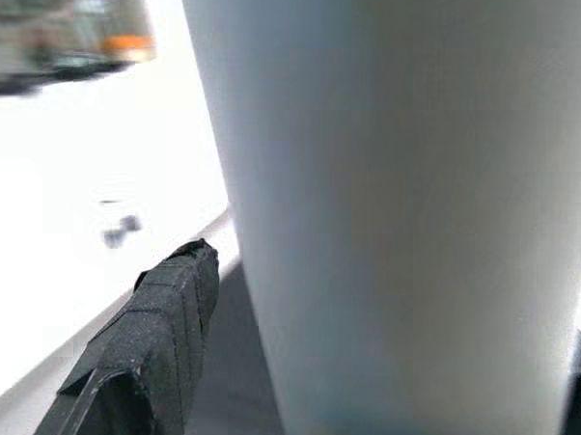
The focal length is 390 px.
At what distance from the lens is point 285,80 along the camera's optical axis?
0.035m

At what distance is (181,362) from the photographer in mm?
70

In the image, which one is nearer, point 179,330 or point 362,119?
point 362,119

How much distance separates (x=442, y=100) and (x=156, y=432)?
6.1cm

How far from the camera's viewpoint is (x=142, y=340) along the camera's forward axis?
0.209ft

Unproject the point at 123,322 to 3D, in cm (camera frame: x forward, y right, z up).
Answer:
(6.7, -2.9, -1.8)

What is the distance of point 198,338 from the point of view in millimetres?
79

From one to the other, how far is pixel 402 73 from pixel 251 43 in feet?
0.045

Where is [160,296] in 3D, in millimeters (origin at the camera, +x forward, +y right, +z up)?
(73, -24, -15)

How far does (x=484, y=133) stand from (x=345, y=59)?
1.4cm

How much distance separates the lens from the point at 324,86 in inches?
1.31

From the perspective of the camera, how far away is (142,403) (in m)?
0.060

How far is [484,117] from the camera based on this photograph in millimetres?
33

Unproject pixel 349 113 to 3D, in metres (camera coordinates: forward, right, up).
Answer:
(0.034, 0.005, 0.009)

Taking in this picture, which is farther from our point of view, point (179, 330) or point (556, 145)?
point (179, 330)

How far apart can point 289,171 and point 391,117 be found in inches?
0.43

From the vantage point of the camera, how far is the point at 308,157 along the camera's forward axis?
3.7 cm

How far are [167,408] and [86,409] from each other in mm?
13

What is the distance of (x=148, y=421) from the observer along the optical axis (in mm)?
60
